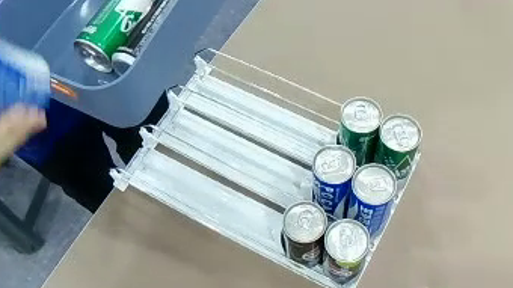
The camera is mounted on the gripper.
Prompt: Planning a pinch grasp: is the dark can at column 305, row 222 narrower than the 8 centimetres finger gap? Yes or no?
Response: Yes.

